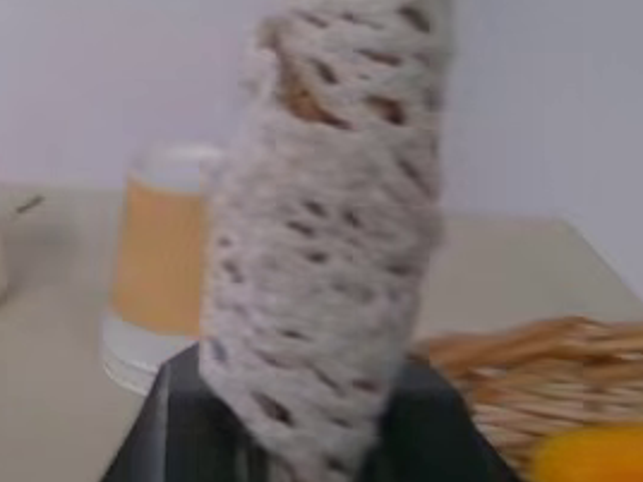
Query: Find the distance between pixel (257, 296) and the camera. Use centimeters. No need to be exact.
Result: 7
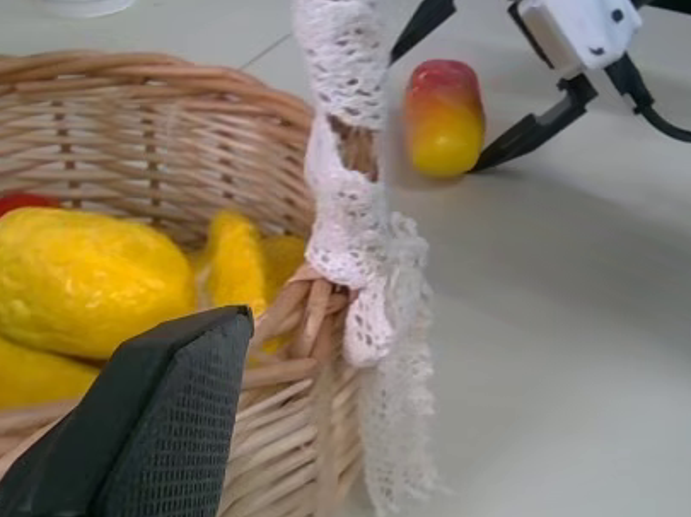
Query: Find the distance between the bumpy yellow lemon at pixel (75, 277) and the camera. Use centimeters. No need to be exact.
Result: 21
